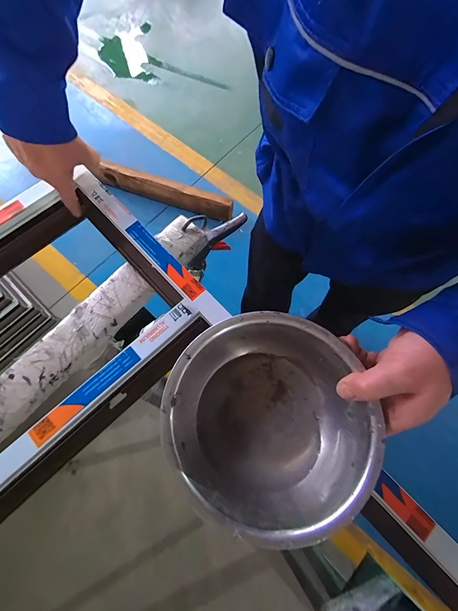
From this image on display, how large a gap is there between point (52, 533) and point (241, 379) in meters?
1.18

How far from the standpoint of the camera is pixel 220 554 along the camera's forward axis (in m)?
0.96

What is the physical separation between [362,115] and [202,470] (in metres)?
0.34

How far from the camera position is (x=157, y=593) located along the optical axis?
0.96m

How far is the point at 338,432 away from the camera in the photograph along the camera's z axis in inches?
11.81

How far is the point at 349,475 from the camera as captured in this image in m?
0.27

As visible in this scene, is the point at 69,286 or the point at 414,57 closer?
the point at 414,57

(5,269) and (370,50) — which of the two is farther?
(5,269)

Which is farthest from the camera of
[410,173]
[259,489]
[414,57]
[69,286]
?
[69,286]

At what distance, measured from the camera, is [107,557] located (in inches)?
40.66

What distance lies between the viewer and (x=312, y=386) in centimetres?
33.2

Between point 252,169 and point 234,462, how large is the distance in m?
1.51

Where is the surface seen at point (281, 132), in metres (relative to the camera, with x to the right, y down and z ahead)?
(0.050, -0.165, 0.276)

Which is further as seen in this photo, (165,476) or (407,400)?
(165,476)

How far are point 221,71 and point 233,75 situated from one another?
8.0 centimetres

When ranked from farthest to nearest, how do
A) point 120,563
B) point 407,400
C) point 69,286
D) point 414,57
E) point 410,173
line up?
1. point 69,286
2. point 120,563
3. point 407,400
4. point 410,173
5. point 414,57

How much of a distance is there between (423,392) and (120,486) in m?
1.27

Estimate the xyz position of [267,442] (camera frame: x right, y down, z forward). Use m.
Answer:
(0.042, 0.152, 0.320)

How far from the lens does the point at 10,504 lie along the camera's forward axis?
37.7 cm

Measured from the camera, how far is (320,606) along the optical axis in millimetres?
592

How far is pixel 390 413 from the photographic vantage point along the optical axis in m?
0.25

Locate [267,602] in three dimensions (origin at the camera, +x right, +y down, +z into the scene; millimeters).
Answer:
(142, 1100, 1074)

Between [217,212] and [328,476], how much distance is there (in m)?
1.29
